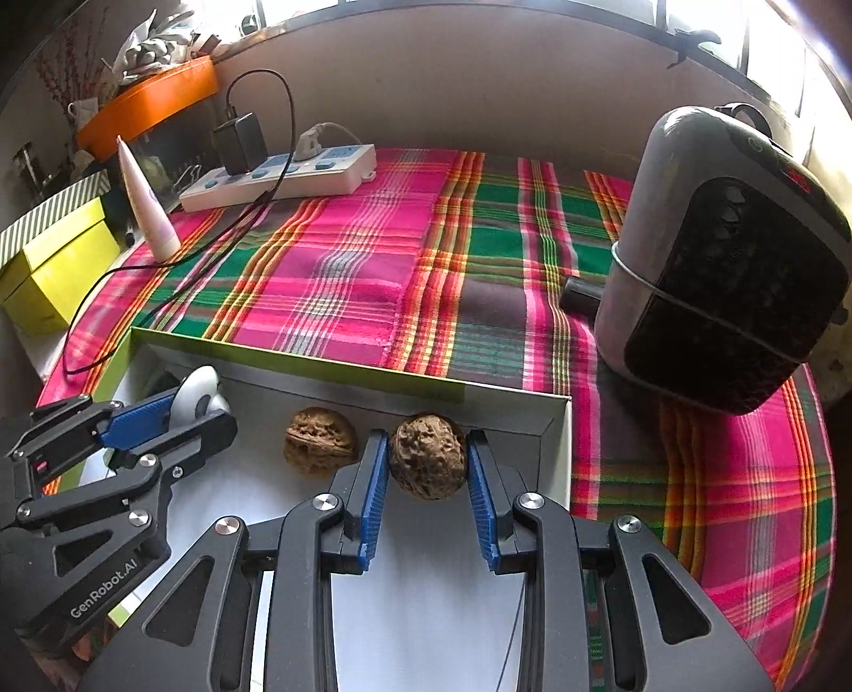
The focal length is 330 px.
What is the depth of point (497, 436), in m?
0.131
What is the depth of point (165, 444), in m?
0.094
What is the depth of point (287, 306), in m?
0.186
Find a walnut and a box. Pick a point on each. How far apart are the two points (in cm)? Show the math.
Walnut: pixel (427, 445), depth: about 10.2 cm
Box: pixel (427, 620), depth: about 9.2 cm
Gap across the image: about 6.9 cm
Depth gap = 10.2 - 9.2 = 1.0 cm
Total distance = sqrt(gap across the image^2 + depth gap^2) = sqrt(6.9^2 + 1.0^2) = 7.0 cm
